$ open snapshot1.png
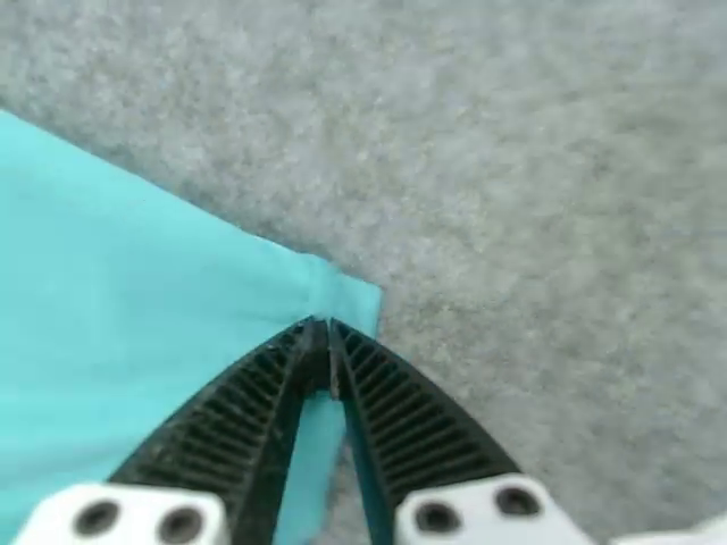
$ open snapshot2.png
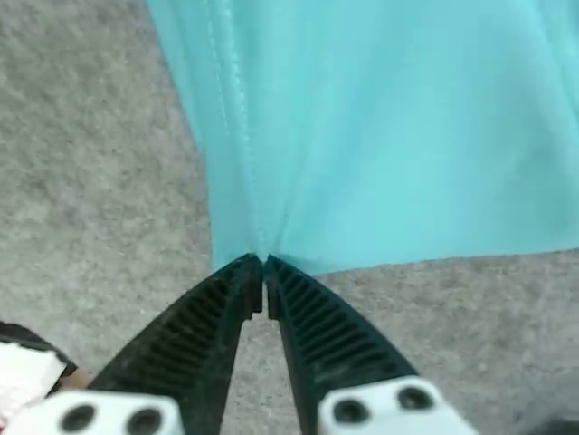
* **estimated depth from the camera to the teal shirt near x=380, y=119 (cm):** 10.7
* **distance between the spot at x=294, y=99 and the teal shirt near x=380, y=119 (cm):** 2.3
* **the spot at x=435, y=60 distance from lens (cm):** 10.0
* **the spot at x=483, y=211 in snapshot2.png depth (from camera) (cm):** 11.7
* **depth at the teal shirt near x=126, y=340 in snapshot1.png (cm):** 12.4
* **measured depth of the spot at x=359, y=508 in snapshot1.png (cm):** 14.4
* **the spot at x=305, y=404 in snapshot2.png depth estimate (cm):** 8.3
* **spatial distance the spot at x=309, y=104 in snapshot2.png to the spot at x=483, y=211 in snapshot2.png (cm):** 5.8
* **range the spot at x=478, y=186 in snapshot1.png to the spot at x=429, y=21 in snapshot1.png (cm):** 4.3
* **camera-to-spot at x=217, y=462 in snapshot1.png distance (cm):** 8.4
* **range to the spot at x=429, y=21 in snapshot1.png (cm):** 12.9
